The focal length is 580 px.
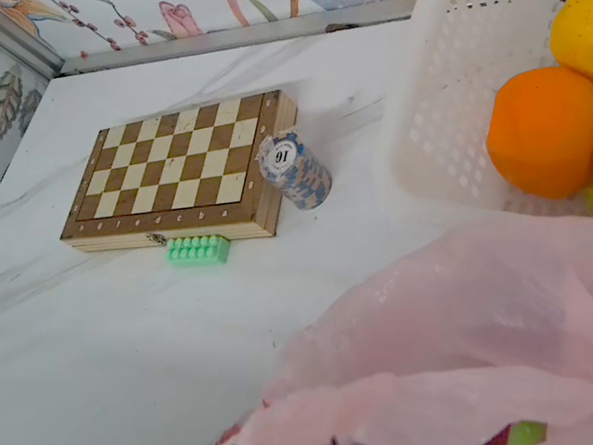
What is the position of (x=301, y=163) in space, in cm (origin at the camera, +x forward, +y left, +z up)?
(43.3, -0.5, 4.4)

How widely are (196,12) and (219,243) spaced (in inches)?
11.67

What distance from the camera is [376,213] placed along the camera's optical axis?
43.8cm

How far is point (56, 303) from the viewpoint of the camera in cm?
60.5

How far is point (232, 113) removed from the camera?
0.53 m

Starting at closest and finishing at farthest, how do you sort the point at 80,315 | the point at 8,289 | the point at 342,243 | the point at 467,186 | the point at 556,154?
1. the point at 556,154
2. the point at 467,186
3. the point at 342,243
4. the point at 80,315
5. the point at 8,289

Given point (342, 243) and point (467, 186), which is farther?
point (342, 243)

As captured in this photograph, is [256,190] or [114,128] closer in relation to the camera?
[256,190]

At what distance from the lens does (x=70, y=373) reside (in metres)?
0.55

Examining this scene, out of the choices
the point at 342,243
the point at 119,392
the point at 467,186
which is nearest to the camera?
the point at 467,186

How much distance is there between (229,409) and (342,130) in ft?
0.73

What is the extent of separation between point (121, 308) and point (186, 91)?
8.85 inches

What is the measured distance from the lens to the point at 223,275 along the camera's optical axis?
19.57 inches

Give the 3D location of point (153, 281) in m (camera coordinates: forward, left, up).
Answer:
(0.540, 0.127, -0.046)

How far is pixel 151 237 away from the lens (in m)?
0.53

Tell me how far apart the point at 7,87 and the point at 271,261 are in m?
0.55

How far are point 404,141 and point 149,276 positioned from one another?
310 mm

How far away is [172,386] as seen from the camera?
0.48m

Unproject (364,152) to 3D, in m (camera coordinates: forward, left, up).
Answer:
(0.466, -0.057, 0.055)

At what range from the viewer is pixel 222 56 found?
0.62m

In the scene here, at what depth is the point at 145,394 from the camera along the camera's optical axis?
0.49 metres

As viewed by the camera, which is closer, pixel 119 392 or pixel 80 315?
pixel 119 392

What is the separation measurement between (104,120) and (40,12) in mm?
184
